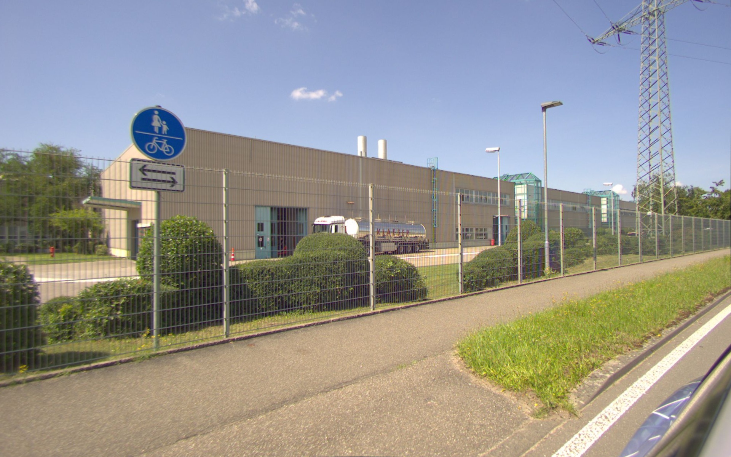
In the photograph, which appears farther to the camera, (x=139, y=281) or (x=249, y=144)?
(x=249, y=144)

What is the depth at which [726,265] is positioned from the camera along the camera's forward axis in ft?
39.7

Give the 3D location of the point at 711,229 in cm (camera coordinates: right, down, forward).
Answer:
(2258, 36, 2435)

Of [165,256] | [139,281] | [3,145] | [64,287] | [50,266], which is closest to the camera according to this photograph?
[3,145]

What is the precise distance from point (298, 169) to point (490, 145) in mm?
18153

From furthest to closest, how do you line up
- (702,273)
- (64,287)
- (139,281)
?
(64,287)
(702,273)
(139,281)

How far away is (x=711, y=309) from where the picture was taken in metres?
6.69

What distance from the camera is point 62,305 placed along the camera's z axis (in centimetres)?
651

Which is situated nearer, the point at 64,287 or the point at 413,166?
the point at 64,287

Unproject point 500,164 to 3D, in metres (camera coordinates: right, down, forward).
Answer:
(9.29, -3.82, 25.18)

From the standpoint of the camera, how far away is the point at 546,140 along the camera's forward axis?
11044mm

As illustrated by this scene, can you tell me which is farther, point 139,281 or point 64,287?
point 64,287

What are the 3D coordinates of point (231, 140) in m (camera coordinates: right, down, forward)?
(-10.90, -6.78, 31.97)

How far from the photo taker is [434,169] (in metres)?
49.4

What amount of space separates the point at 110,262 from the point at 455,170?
51.9 meters

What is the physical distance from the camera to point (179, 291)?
708 centimetres

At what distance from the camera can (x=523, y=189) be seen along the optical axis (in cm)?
6822

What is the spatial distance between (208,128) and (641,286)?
8.74 meters

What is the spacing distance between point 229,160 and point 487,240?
27584 mm

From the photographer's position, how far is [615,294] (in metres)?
6.90

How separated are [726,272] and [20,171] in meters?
15.1

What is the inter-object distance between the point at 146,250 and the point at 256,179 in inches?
1069

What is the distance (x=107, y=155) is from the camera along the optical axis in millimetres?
3940
